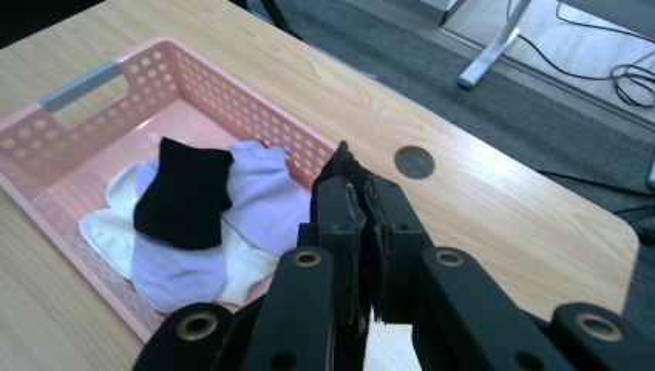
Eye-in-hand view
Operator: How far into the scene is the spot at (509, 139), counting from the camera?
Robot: Estimated at 120.5 centimetres.
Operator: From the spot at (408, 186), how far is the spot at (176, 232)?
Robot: Approximately 24.9 centimetres.
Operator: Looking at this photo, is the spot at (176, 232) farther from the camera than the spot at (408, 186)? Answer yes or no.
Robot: no
